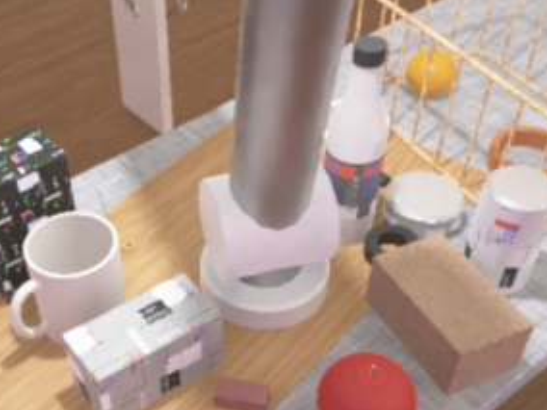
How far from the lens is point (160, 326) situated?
67.8 centimetres

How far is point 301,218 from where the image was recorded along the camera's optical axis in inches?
28.42

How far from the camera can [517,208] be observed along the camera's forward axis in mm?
749

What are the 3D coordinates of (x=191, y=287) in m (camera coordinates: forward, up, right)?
(0.715, -0.077, -0.076)

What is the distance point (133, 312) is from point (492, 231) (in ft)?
1.152

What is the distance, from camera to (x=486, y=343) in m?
0.697

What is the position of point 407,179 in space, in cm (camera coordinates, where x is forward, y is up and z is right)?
(90.7, 2.7, 14.8)

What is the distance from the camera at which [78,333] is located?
2.187ft

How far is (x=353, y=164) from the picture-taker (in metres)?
0.798

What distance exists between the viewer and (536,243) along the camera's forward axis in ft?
2.567

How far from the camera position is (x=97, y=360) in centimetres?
64.5

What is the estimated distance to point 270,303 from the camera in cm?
75.8

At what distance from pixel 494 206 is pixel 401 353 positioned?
16.2cm

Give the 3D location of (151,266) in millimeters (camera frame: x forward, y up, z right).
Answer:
(836, -67, -134)
